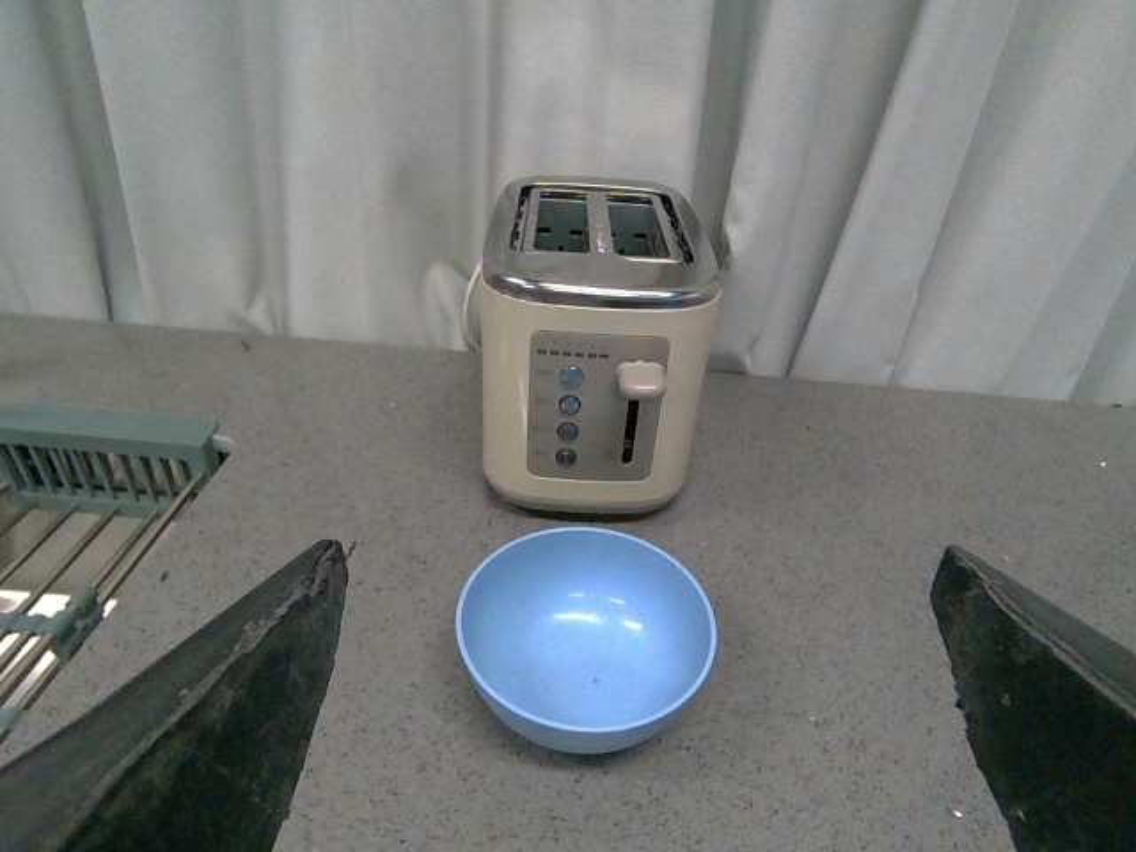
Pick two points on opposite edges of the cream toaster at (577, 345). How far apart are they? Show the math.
True size ≈ 14.5 cm
Opposite edges: (481, 345), (709, 345)
Apparent size = 709 − 481 = 228 px
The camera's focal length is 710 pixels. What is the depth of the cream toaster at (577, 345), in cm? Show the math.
Depth = focal length × true size ÷ apparent size = 710 × 14.5 ÷ 228 = 45.2 cm
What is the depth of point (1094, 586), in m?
0.491
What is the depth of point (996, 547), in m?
0.522
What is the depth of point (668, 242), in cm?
48.4
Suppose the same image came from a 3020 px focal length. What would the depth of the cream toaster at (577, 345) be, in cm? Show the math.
Depth = focal length × true size ÷ apparent size = 3020 × 14.5 ÷ 228 = 192.1 cm
